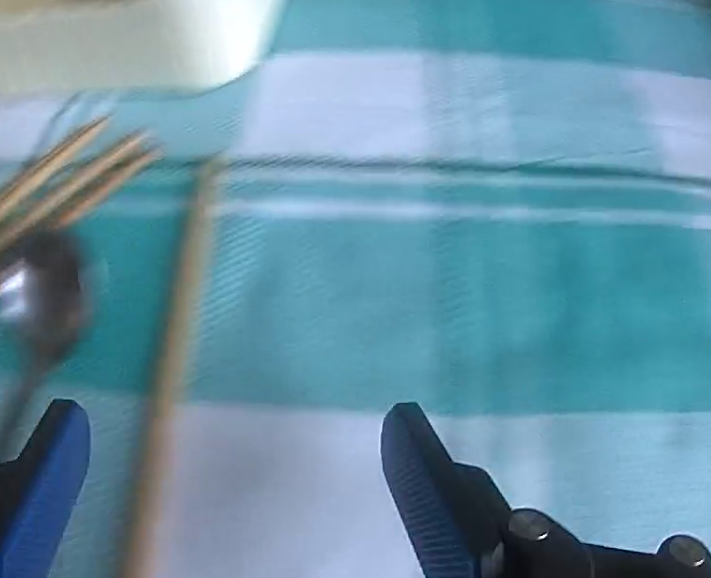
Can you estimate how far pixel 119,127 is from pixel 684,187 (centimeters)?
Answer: Roughly 23.5 cm.
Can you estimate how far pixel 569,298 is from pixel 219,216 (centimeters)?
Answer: Roughly 12.0 cm.
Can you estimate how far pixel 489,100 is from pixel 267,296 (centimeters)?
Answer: Roughly 12.7 cm.
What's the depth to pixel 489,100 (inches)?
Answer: About 9.0 in from the camera.
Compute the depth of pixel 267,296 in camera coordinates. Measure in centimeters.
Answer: Close to 17.5 cm.
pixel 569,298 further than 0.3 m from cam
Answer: No
